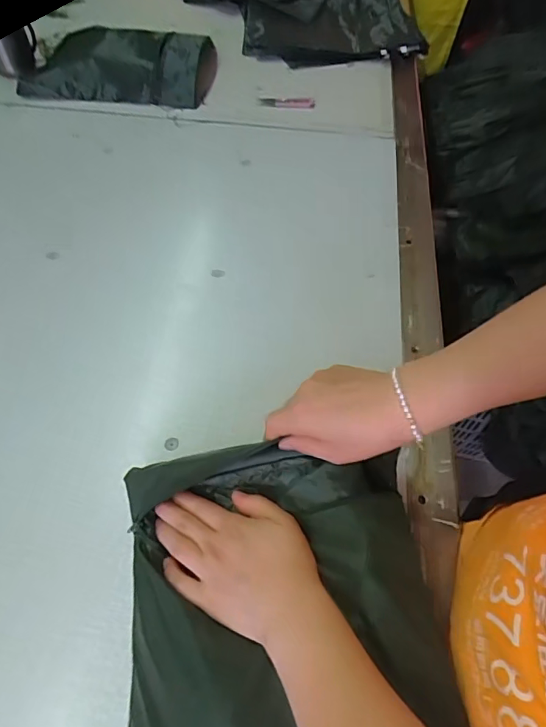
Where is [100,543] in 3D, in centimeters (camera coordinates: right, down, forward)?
(-15.6, 16.3, 43.3)

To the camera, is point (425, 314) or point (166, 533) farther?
point (425, 314)

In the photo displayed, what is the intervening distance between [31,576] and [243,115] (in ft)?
2.53

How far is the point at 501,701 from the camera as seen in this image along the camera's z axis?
11.20 inches

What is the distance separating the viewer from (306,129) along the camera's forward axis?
2.671ft

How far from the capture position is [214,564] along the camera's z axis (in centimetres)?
36.0

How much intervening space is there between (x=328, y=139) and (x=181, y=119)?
0.26 meters

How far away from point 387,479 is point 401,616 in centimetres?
10.1

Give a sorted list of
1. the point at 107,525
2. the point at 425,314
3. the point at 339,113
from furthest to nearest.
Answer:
the point at 339,113 > the point at 425,314 > the point at 107,525

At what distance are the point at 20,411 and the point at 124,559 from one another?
20.9 cm

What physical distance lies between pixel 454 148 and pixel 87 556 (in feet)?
4.22

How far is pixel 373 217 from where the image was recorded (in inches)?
28.24

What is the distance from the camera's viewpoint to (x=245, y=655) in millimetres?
328

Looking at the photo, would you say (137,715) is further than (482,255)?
No

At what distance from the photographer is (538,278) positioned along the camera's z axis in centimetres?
127.4

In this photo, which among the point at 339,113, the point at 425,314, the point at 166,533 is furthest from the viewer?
the point at 339,113

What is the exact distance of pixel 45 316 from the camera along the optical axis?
0.58 meters

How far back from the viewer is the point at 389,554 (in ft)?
1.17

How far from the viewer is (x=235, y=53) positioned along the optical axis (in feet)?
3.05

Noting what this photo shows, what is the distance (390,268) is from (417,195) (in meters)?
0.18

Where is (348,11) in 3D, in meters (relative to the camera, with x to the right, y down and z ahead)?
(0.163, -0.765, 1.037)

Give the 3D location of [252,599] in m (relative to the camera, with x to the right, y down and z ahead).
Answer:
(-0.014, 0.163, 0.329)

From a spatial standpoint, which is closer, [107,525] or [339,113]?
[107,525]
